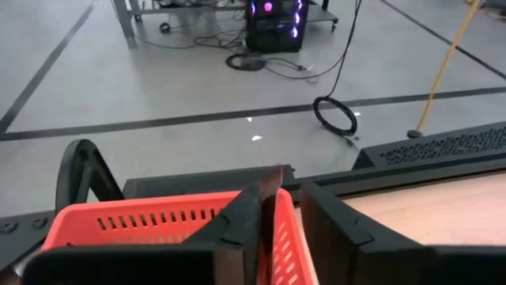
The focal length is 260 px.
(1) Up or down, and how much, to bring the fingers in line with the red basket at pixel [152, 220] in the wrist camera picture?
Solution: 51 millimeters down
(2) After going 28 millimeters forward, am I still short of the red basket? Yes or no?
Solution: Yes
(3) Left/right offset of the red basket with respect to the end effector?
Solution: 80 millimeters left
